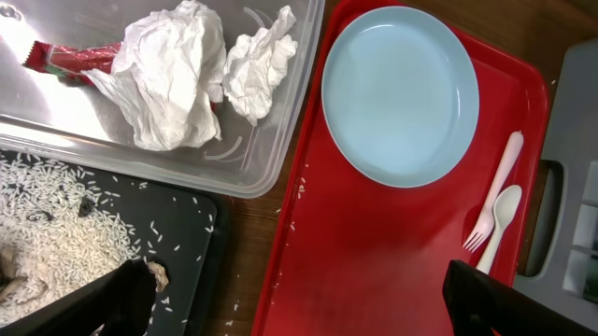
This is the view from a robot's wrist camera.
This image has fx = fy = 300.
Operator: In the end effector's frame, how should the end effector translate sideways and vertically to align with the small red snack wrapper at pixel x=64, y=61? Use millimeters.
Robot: Left: 176 mm and up: 46 mm.
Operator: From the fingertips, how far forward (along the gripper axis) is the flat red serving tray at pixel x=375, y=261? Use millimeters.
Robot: 176 mm.
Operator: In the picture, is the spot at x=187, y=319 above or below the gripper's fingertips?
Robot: Below.
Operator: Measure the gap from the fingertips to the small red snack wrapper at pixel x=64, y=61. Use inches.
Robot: 9.7 in.
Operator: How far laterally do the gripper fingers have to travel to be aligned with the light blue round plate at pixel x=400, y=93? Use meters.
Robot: Right: 0.109 m.
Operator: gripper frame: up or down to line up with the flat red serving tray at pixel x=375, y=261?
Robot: Down.
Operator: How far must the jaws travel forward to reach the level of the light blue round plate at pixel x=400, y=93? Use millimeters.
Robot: 260 mm.
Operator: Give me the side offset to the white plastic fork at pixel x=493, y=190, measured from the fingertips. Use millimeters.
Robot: Right: 232 mm.
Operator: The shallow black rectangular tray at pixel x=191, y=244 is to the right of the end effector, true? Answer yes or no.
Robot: No.
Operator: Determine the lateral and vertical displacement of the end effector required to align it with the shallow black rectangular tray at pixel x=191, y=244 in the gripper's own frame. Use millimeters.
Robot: Left: 97 mm and down: 109 mm.
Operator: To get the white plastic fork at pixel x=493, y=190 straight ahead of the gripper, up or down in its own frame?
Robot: Down.
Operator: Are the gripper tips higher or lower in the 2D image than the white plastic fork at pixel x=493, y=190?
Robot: Lower.
